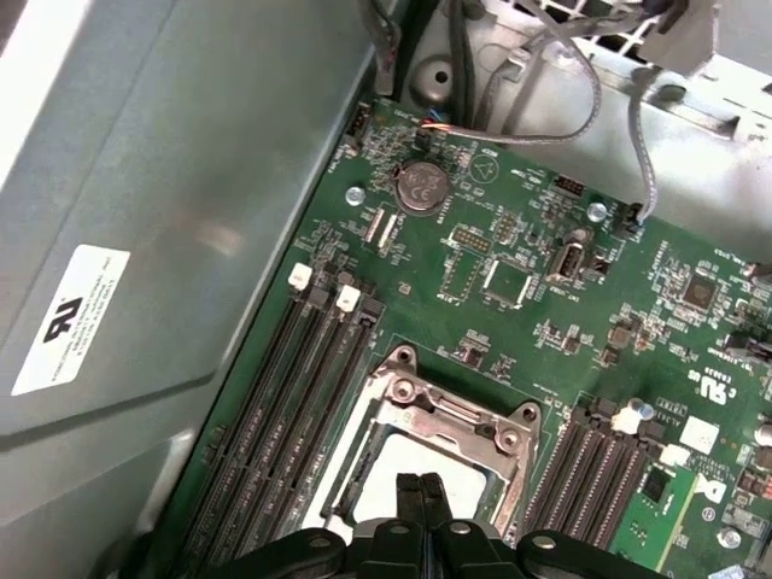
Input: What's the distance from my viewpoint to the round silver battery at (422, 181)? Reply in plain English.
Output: Depth: 195mm.
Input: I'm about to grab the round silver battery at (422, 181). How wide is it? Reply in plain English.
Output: Something like 22mm.
